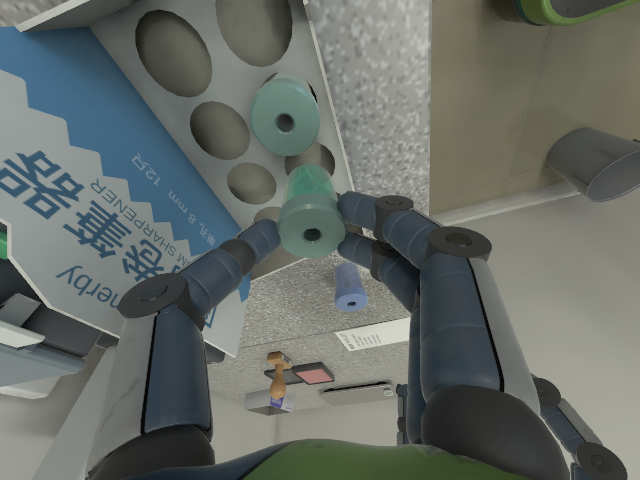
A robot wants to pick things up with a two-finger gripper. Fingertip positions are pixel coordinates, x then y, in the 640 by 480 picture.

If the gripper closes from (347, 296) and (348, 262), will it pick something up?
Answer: Yes

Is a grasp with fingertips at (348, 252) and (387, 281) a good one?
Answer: No

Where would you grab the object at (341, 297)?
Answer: [[324, 284], [372, 277]]

